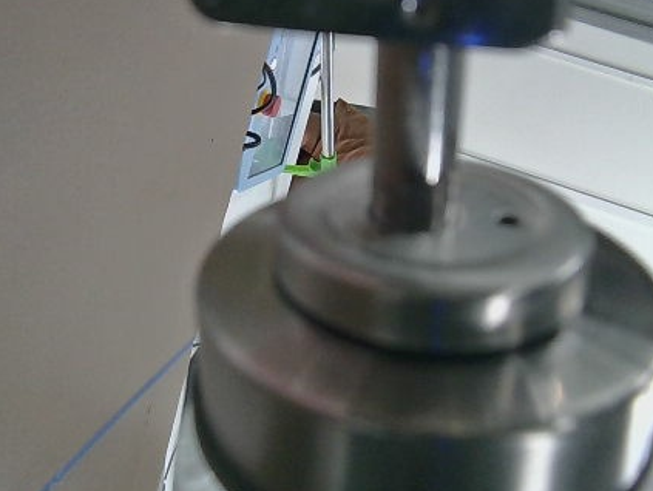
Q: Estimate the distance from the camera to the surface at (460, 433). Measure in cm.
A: 12.2
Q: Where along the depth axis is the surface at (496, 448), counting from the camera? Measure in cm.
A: 12.4
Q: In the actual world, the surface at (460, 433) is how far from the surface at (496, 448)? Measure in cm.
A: 0.7
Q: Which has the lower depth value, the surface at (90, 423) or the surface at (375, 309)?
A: surface at (375, 309)
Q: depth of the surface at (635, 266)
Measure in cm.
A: 18.7
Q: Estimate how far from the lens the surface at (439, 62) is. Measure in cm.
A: 13.2
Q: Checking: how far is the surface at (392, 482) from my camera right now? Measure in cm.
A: 12.5
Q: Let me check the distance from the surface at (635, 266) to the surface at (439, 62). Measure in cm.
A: 9.0
